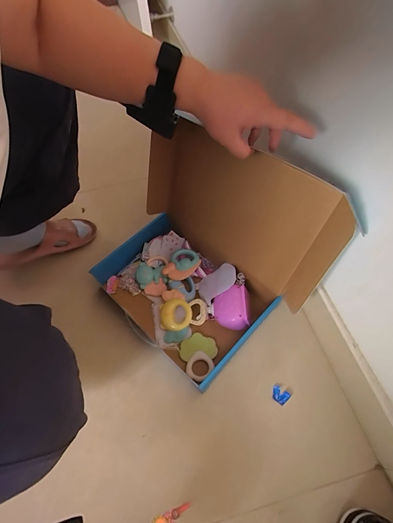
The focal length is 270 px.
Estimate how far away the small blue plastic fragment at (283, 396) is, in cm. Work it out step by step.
Opposite edges: (272, 388), (289, 400)
True size ≈ 3.7 cm
Apparent size = √((289 − 272)² + (400 − 388)²) = 21 px
Distance = focal length × true size / apparent size = 270 × 3.7 / 21 = 47.6 cm
